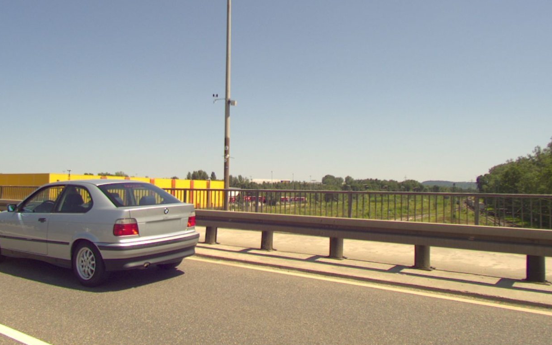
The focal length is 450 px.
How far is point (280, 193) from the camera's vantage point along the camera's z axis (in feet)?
36.4

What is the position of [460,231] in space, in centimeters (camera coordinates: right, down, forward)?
(239, 75, 621)

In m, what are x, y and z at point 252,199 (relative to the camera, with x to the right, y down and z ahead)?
(-0.62, 0.66, 11.52)

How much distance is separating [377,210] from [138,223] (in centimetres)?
597

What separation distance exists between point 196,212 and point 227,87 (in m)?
7.40

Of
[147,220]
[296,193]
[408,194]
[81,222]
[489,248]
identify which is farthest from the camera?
[296,193]

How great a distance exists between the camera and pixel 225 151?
12333 millimetres

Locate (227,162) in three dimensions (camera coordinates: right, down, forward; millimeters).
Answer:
(-1334, -284, 12267)

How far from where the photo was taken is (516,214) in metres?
8.52

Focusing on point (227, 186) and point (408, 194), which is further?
point (227, 186)

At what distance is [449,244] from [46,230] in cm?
549

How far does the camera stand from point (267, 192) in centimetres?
1122

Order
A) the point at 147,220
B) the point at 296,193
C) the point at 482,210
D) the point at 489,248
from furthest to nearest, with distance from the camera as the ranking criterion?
the point at 296,193
the point at 482,210
the point at 489,248
the point at 147,220

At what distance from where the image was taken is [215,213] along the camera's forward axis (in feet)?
19.2

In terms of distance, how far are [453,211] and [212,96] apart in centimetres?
686

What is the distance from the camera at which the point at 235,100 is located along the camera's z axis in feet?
40.5

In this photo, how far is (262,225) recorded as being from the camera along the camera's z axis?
25.7ft

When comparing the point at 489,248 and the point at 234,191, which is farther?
the point at 234,191

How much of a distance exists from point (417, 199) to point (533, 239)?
12.2ft

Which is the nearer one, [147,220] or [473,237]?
[147,220]

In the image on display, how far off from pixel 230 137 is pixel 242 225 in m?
4.95

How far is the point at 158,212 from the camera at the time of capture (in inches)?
201

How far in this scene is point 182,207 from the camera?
5.43 meters
